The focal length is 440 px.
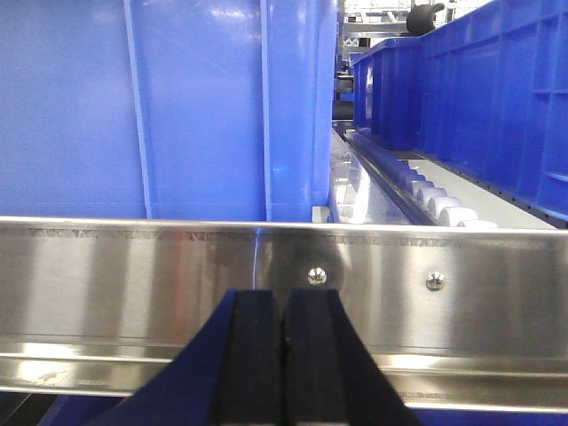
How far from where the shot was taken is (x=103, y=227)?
0.693 feet

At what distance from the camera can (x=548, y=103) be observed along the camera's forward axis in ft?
0.98

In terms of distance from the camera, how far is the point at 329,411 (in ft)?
0.23

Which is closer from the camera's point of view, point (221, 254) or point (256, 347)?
point (256, 347)

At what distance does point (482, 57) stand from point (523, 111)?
102 mm

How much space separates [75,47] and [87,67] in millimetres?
11

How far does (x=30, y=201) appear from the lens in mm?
254

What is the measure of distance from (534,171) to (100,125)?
0.955 feet

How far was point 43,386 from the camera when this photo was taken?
0.24m

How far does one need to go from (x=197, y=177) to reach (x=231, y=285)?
0.07 m

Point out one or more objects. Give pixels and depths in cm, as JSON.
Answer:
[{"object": "shelf rail", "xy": [444, 256], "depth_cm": 21.6}]

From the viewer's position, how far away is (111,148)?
24.2 cm

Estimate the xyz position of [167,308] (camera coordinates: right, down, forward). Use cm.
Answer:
(-5.6, 5.9, 23.1)

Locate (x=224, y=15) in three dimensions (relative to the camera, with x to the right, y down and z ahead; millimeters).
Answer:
(-25, -89, 219)

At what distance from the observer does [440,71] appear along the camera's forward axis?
1.774ft

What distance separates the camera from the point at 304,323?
9.5cm

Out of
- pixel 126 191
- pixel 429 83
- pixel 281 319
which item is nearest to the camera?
pixel 281 319

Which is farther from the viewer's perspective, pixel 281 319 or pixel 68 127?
pixel 68 127
